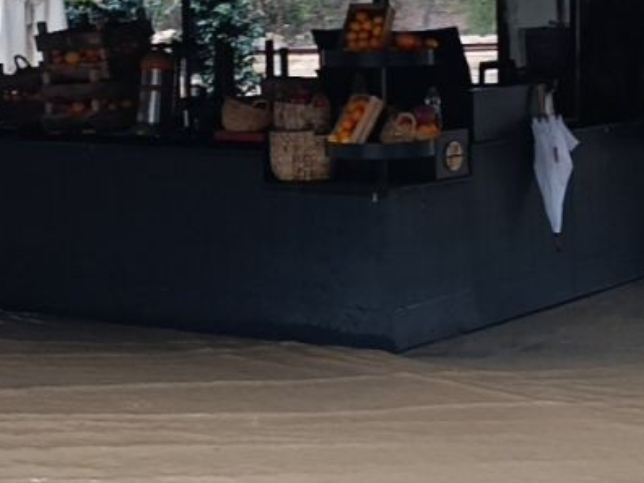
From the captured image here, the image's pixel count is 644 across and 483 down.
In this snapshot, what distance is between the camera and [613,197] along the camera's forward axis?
350 inches

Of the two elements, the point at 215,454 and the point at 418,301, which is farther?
the point at 418,301

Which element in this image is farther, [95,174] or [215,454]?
[95,174]

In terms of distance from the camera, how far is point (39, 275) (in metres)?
8.58

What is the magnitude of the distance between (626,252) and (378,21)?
268 centimetres

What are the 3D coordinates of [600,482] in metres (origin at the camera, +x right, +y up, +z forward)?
(0.96, -0.83, 5.35)

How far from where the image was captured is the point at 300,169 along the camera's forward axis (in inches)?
285

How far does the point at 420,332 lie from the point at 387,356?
27 centimetres

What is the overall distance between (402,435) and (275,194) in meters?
1.85

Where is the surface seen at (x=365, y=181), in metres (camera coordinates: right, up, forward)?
(0.20, 0.28, 7.16)

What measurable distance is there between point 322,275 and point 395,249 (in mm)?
408

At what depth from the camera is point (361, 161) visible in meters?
7.22

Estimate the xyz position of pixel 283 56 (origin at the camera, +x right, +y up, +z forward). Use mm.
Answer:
(-206, 1023, 8647)

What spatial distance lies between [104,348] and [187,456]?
1.95 meters

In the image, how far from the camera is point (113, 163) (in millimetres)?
8137

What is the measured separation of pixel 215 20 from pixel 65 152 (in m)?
7.64

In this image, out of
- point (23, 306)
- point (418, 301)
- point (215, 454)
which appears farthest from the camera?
point (23, 306)

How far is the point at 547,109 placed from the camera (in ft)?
25.9

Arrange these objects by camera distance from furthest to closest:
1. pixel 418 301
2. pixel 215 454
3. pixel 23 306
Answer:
1. pixel 23 306
2. pixel 418 301
3. pixel 215 454

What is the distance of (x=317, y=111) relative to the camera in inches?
282

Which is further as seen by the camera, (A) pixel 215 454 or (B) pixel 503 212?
(B) pixel 503 212

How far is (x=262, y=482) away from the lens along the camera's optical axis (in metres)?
5.49

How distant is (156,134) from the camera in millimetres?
8177
